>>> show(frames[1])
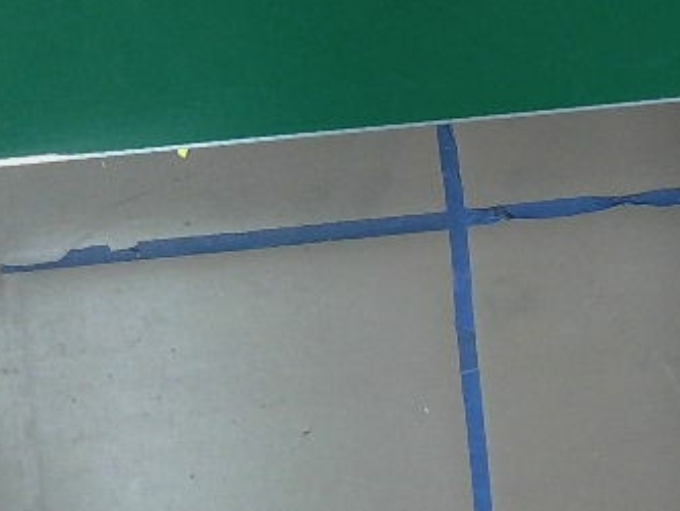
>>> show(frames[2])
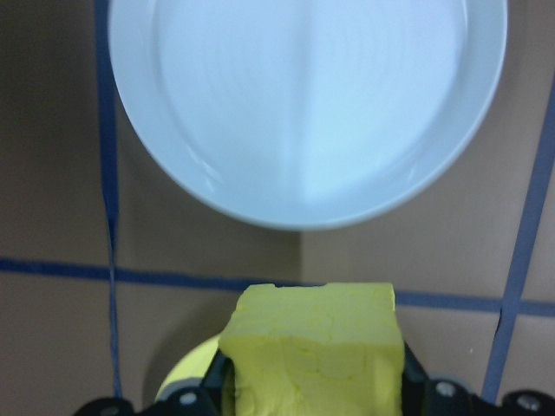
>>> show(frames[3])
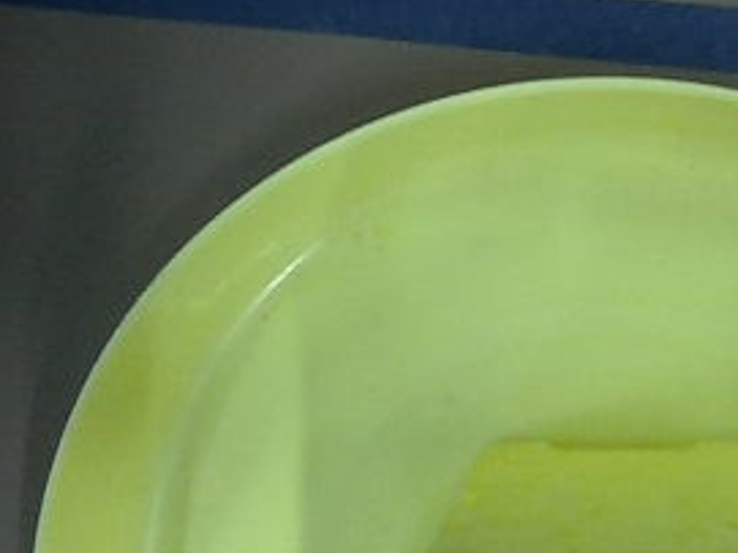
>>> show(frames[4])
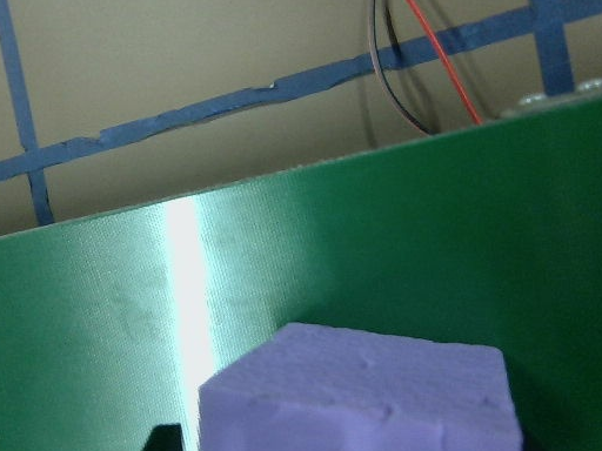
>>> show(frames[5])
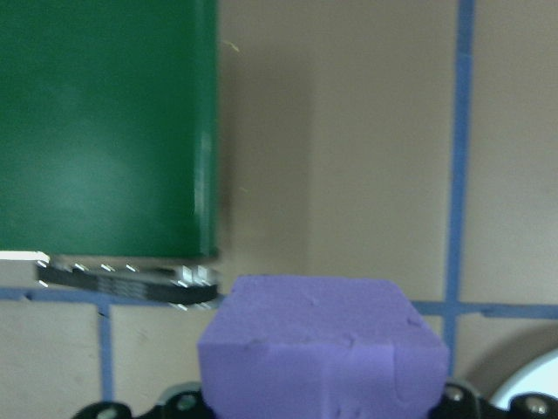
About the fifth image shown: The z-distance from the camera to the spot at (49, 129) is 20.5 cm.
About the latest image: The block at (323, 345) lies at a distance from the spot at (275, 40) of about 21.0 cm.
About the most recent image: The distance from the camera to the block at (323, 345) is 10.6 cm.
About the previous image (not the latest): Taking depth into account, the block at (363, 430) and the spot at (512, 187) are 7.7 cm apart.
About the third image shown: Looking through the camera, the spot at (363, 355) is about 22.0 cm away.
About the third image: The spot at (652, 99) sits 19.6 cm from the camera.
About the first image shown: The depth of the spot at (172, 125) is 45.0 cm.
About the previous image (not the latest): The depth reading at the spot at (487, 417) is 10.8 cm.
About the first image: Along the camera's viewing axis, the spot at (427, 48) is 44.0 cm out.
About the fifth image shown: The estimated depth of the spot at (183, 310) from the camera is 28.8 cm.
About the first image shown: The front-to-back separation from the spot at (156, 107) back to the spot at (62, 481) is 10.0 cm.
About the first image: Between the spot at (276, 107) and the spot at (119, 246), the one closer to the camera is the spot at (276, 107).
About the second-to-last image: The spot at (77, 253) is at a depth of 18.5 cm.
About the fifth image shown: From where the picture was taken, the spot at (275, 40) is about 25.8 cm away.
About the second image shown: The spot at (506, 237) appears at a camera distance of 23.5 cm.
